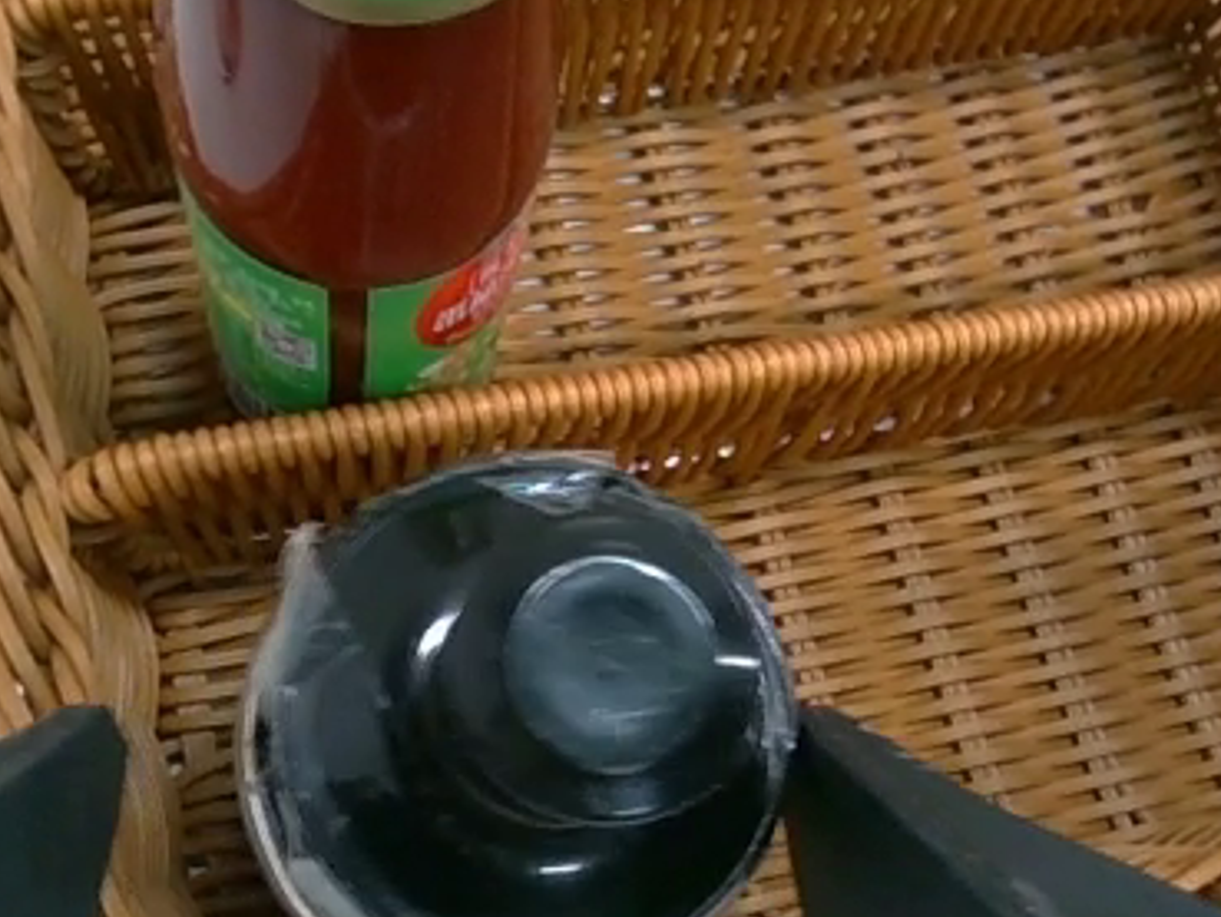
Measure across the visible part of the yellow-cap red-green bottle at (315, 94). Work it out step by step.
True span: about 4.9 cm
Edge pixels: (159, 91), (553, 101)
Span in pixels = sqrt((553 - 159)^2 + (101 - 91)^2) = 394 px
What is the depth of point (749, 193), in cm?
27.7
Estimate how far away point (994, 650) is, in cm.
25.9
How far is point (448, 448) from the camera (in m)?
0.207
